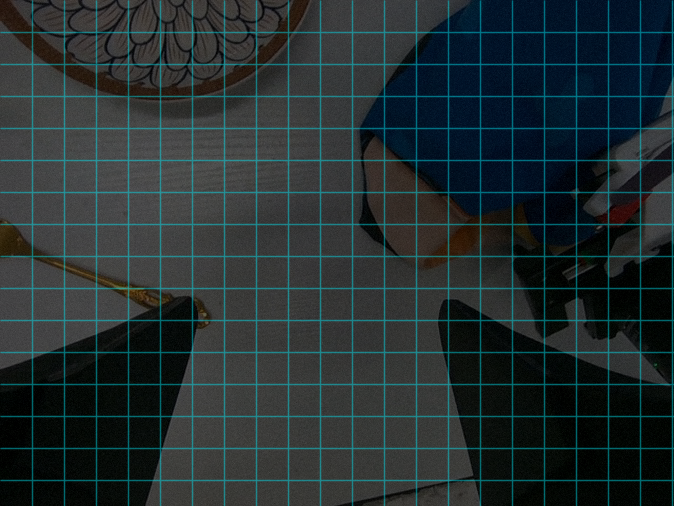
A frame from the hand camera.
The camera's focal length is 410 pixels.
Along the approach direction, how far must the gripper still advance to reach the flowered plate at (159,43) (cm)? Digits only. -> 20.5
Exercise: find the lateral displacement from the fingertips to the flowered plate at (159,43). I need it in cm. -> left: 11.3
